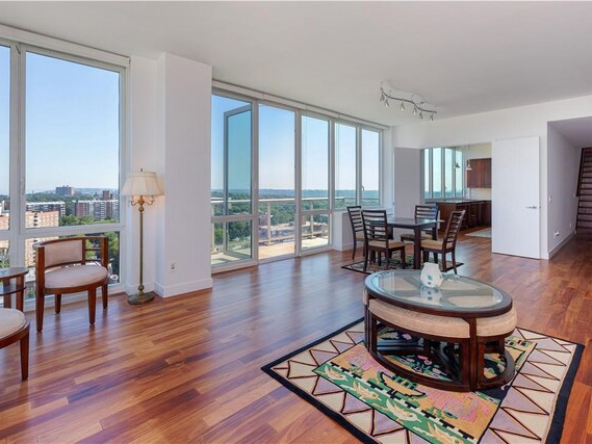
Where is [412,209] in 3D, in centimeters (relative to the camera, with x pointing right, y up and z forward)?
(272, 29, 775)

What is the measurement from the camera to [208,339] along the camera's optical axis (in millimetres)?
2628

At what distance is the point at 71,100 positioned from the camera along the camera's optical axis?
3.47 metres

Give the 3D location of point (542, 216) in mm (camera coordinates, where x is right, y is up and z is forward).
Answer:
(4297, 91, 5839)

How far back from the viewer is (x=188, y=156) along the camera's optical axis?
3799 millimetres

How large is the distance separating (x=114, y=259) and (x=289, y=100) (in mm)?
3698

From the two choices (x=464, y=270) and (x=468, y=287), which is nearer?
(x=468, y=287)

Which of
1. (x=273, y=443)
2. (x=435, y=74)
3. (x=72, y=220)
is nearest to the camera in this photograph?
(x=273, y=443)

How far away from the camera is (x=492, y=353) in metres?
2.39

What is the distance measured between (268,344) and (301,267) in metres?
2.69

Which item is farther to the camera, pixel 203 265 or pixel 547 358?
pixel 203 265

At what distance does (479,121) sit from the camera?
6539 millimetres

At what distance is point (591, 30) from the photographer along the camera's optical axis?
3.20 meters

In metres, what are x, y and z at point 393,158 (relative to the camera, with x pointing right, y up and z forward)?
(2.25, 1.46, 7.61)

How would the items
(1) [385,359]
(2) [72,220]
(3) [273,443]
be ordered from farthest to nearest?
(2) [72,220] → (1) [385,359] → (3) [273,443]

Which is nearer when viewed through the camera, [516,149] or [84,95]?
[84,95]

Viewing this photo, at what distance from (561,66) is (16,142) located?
615cm

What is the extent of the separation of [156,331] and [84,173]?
2.05 metres

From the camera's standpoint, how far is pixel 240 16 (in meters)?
2.85

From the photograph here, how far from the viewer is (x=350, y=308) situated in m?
3.37

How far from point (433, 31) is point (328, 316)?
290cm

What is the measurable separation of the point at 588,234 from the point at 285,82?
900 centimetres

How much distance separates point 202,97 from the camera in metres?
3.90
